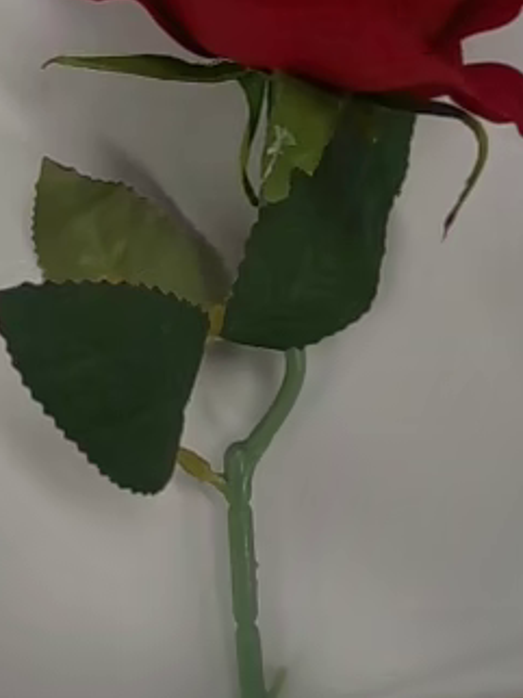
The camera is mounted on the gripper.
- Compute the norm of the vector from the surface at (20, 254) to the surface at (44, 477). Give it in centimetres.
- 5.1 centimetres
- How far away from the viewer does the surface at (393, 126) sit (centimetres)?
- 17.7 centimetres
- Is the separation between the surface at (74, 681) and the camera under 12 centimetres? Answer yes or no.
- no
